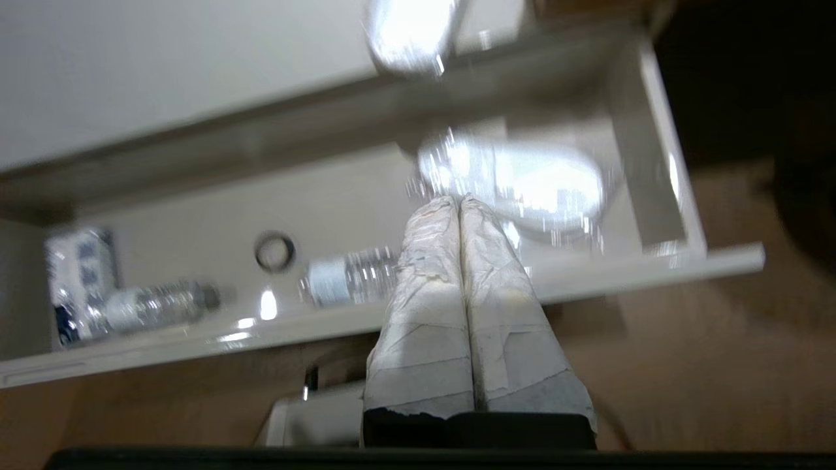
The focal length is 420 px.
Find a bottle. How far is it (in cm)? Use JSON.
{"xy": [144, 307], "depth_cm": 67.5}
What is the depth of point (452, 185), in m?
0.641
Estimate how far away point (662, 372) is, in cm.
92.6
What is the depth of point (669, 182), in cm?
48.8
